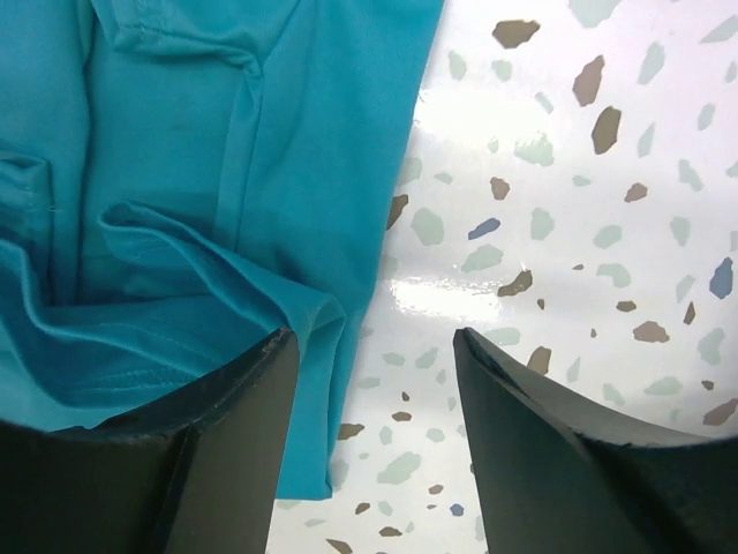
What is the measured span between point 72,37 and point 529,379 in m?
0.201

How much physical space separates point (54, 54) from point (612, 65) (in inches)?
8.98

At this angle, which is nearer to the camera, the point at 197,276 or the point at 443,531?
the point at 197,276

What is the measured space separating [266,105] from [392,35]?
5.8 cm

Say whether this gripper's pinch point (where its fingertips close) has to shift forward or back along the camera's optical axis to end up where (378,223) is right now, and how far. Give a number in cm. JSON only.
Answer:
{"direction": "forward", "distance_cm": 5.6}

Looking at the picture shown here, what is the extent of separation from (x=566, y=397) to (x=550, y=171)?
0.149 metres

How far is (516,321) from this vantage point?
23.2cm

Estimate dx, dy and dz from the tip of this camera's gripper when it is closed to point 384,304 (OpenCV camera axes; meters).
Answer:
(0.005, -0.008, 0.075)

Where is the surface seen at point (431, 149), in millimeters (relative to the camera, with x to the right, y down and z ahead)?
(24, -60, 204)

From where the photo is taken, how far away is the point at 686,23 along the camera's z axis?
0.194m

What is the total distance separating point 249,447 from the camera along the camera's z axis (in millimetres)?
96

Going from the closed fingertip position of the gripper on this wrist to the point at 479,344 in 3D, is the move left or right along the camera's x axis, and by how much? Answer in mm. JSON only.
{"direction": "right", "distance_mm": 29}

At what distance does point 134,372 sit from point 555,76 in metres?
0.216

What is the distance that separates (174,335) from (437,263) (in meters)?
0.120

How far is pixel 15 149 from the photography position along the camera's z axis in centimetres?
17.7

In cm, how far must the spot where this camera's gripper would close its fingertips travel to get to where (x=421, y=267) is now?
7.8

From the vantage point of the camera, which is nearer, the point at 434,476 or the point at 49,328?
the point at 49,328

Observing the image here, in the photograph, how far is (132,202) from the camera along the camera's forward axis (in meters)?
0.197

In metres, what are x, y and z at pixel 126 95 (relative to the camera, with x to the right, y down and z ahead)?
(-0.104, -0.078, 0.185)

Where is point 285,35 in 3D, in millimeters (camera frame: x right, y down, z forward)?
(-36, -96, 174)

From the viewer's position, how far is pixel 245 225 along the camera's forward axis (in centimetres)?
20.1

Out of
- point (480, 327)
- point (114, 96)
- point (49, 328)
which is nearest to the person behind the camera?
point (49, 328)

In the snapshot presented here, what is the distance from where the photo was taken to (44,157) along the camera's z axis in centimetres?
17.8

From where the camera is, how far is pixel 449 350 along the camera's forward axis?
23.4 cm

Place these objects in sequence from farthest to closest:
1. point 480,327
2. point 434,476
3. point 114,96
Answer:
point 434,476 → point 480,327 → point 114,96

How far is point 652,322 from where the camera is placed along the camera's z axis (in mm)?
236

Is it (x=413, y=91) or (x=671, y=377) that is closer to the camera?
(x=413, y=91)
